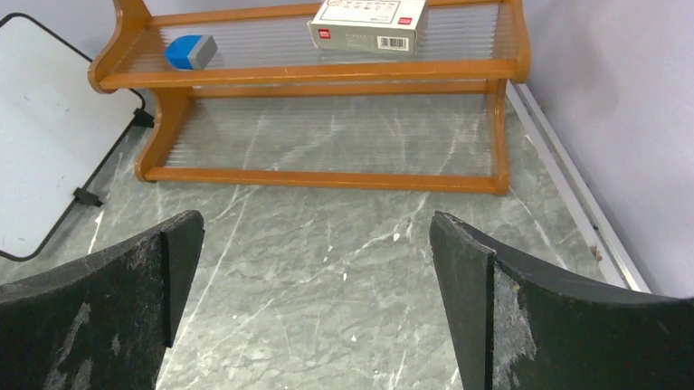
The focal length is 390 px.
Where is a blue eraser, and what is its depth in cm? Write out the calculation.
Location: (192, 50)
Endpoints: (165, 52), (215, 52)
Apparent span = 215 - 165 = 50 px
Physical span ~ 5.7 cm
Distance from the camera = focal length * physical span / apparent span = 390 * 5.7 / 50 = 44.5 cm
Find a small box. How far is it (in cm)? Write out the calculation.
Location: (356, 23)
Endpoints: (309, 22), (425, 27)
Apparent span = sqrt((425 - 309)**2 + (27 - 22)**2) = 116 px
Physical span ~ 12.1 cm
Distance from the camera = focal length * physical span / apparent span = 390 * 12.1 / 116 = 40.7 cm
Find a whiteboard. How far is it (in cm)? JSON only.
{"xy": [32, 129], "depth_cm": 53.3}
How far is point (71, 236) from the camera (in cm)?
54.2
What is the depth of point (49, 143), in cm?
54.5
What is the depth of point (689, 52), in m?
0.315
